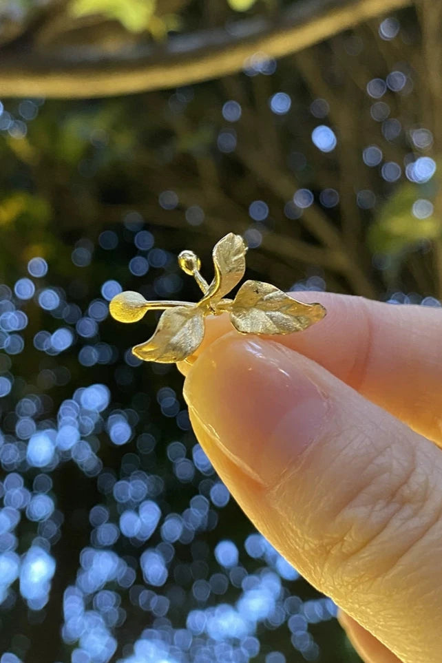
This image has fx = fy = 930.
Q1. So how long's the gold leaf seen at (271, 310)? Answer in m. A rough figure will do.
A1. 0.01 m.

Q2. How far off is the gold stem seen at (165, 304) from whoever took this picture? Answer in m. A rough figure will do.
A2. 0.11 m.

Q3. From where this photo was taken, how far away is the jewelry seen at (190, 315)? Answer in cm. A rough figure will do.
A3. 11 cm.

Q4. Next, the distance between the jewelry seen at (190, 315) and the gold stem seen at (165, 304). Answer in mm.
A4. 3 mm.

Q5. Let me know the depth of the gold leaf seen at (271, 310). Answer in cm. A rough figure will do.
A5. 11 cm.

